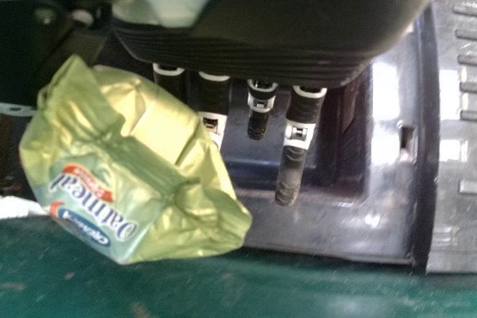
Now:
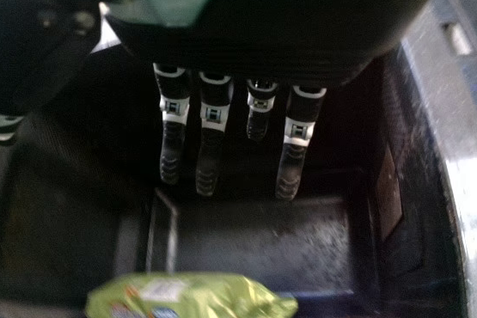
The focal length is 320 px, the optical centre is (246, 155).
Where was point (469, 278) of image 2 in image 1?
[370, 165]
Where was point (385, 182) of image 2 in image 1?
[349, 92]
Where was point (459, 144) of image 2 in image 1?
[383, 90]
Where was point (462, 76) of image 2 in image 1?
[401, 47]
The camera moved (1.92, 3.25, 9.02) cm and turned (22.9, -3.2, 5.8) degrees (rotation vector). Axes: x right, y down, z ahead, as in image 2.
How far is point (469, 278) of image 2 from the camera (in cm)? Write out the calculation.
Match in image 1: (370, 165)
Lens distortion: too large to triangulate
Depth by eye ≈ 9.0 cm
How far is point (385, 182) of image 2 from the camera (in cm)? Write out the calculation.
Match in image 1: (349, 92)
Lens distortion: too large to triangulate
Depth by eye ≈ 24.9 cm
